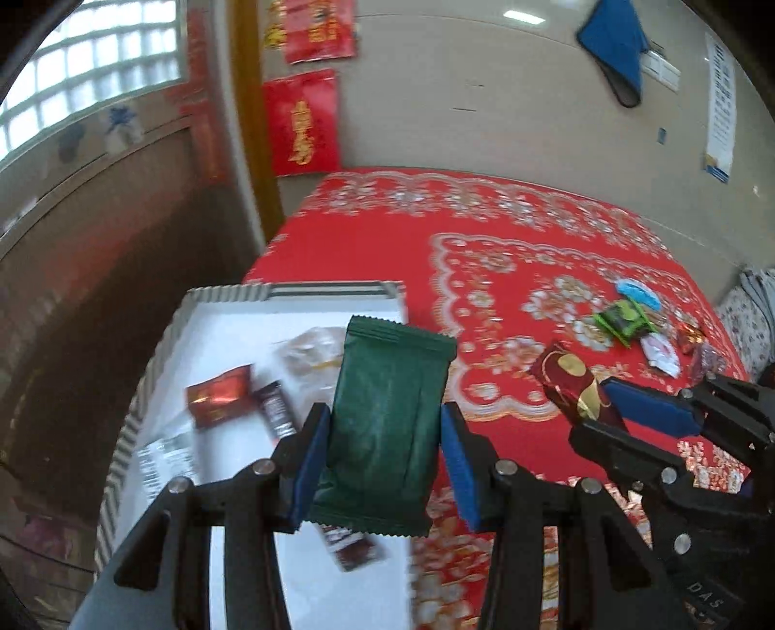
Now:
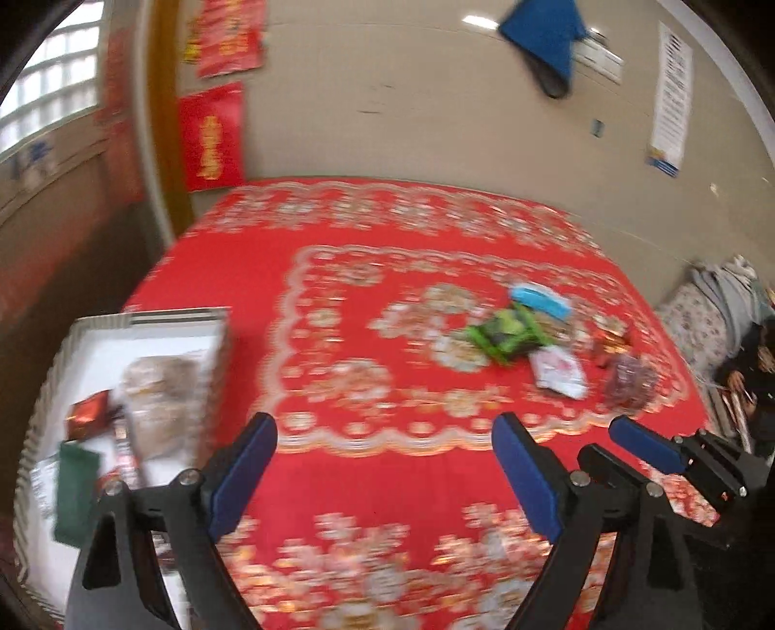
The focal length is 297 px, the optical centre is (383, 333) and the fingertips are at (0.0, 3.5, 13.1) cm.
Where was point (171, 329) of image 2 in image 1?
[326, 303]
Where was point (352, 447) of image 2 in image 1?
[535, 413]
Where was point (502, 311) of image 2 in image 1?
[619, 301]
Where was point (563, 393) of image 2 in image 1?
[666, 372]
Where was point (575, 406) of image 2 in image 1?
[672, 383]
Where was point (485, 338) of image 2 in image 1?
[608, 323]
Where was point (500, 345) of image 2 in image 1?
[623, 330]
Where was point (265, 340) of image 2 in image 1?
[434, 318]
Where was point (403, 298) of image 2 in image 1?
[538, 286]
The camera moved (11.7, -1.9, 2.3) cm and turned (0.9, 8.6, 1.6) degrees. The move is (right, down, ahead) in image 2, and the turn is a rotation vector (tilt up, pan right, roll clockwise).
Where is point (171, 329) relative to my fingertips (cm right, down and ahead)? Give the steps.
In image 1: (326, 303)
Lens distortion: too large to triangulate
Depth ≈ 24.6 cm
Right of the camera ≈ -21.4 cm
Down from the camera ≈ -0.4 cm
From the fingertips = (right, down, depth) − fingertips = (-21.4, -0.4, 24.6) − (0.0, 3.5, 13.1) = (-21.4, -3.9, 11.5) cm
Between the fingers? no
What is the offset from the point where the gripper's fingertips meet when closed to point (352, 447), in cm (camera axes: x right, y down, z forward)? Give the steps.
In image 1: (535, 413)
Lens distortion: too large to triangulate
Depth ≈ 21.0 cm
Right of the camera ≈ -2.3 cm
Down from the camera ≈ 8.5 cm
From the fingertips = (right, down, depth) − fingertips = (-2.3, 8.5, 21.0) − (0.0, 3.5, 13.1) = (-2.3, 5.0, 7.9) cm
Between the fingers? no
